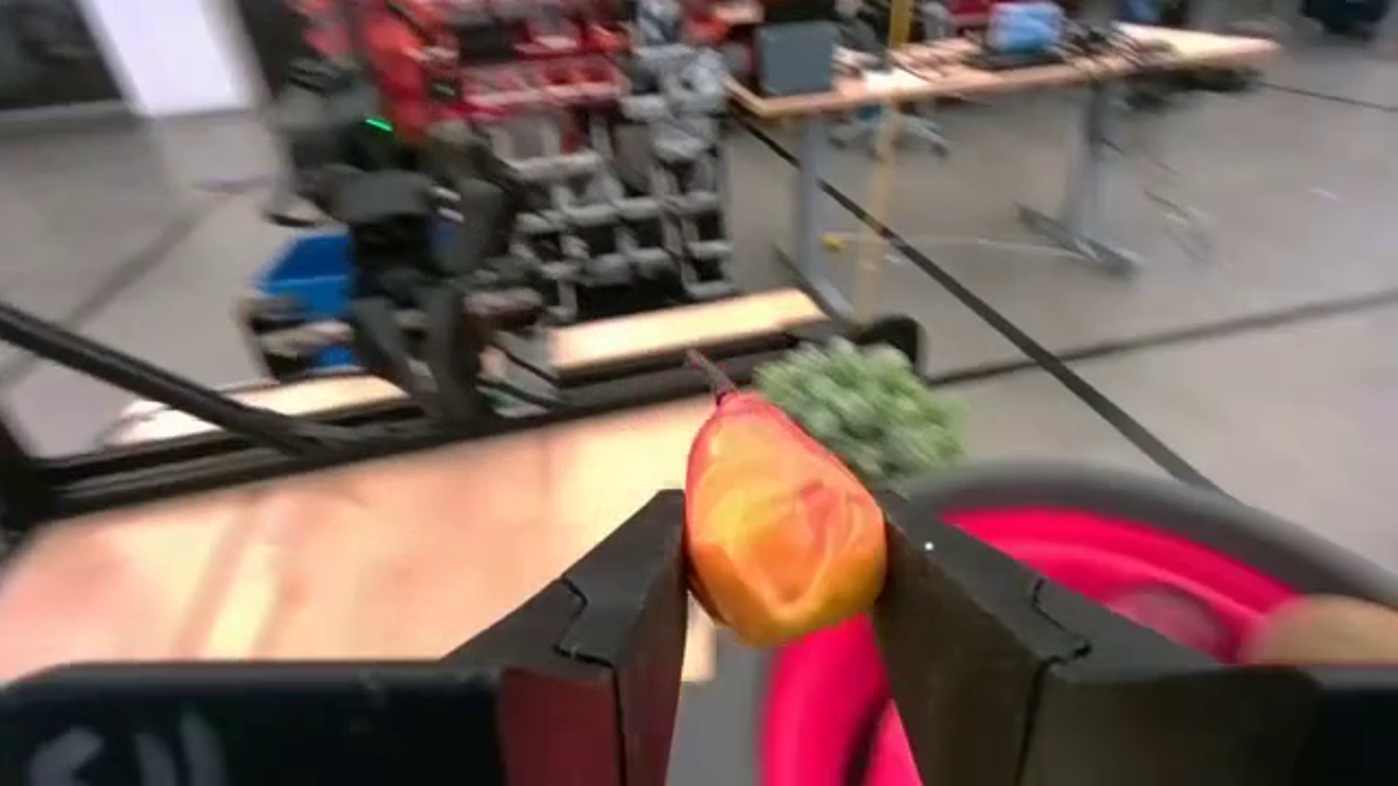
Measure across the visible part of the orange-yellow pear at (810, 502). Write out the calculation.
Actual size ≈ 2.5 cm
Endpoints: (687, 498), (877, 505)
Apparent size = √((877 - 687)² + (505 - 498)²) = 190 px
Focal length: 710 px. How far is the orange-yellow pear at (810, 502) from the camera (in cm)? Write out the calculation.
Depth = focal length · actual size / apparent size = 710 · 2.5 / 190 = 9.3 cm
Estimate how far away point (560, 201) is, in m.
2.18
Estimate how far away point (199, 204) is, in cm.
384.1
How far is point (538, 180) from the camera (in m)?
2.14
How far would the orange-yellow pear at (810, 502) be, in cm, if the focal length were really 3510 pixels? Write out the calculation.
Depth = focal length · actual size / apparent size = 3510 · 2.5 / 190 = 46.2 cm
